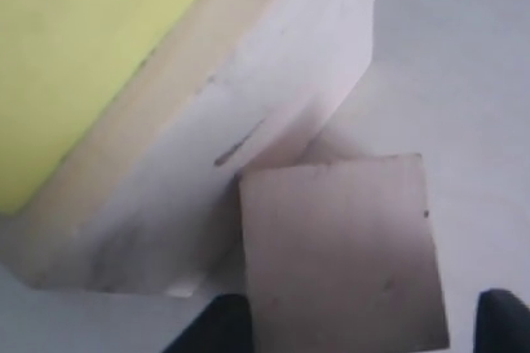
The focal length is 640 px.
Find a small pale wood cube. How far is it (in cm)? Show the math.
Pixel: (341, 270)
Edges: (247, 272), (433, 249)
Size in the image = √((433 - 247)² + (272 - 249)²) = 187 px
Real size ≈ 3.7 cm
Distance = focal length × real size / size in the image = 640 × 3.7 / 187 = 12.7 cm
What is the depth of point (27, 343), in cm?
16.4
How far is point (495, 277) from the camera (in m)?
0.164
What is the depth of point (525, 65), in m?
0.176
